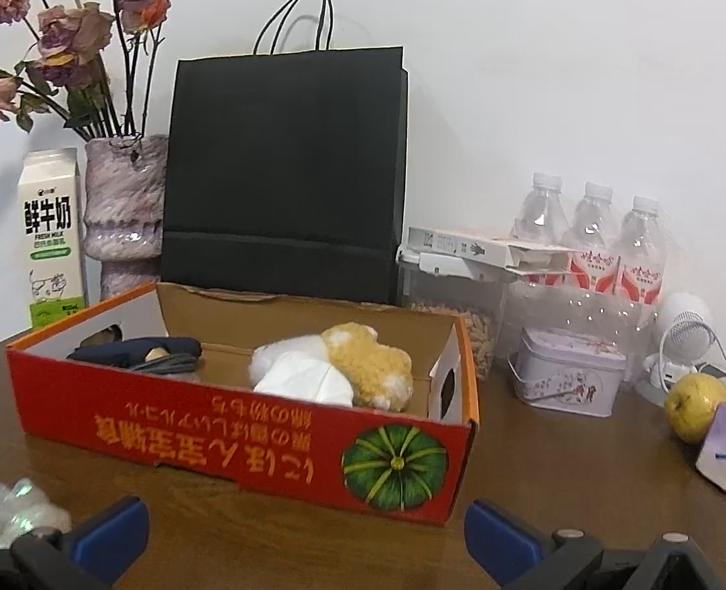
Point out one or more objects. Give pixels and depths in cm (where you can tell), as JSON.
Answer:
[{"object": "pear", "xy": [697, 406], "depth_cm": 36.9}, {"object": "red cardboard box", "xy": [242, 439], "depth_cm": 26.5}, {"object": "navy pouch", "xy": [137, 351]}, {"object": "white tissue pack", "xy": [304, 380], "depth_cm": 33.9}, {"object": "tin", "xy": [569, 370], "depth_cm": 43.1}]

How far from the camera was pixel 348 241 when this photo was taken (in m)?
0.469

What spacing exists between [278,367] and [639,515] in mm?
289

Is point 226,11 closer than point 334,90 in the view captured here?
No

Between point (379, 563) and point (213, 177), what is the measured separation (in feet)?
1.333

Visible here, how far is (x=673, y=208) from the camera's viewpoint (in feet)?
1.651

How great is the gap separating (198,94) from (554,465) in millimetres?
490

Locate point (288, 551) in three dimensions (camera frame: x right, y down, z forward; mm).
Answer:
(-38, 134, 228)

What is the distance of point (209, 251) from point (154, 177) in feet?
0.374

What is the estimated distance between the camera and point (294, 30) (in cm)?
54.3

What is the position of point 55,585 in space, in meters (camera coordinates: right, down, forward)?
(-0.047, 0.043, 0.054)

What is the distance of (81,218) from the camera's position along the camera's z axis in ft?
1.671

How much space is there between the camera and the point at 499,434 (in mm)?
380

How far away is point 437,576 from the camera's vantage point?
220 millimetres

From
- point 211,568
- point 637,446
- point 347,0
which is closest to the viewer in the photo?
point 211,568

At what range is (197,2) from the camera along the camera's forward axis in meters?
0.551

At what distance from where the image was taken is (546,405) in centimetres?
44.0

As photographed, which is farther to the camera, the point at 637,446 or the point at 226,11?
the point at 226,11
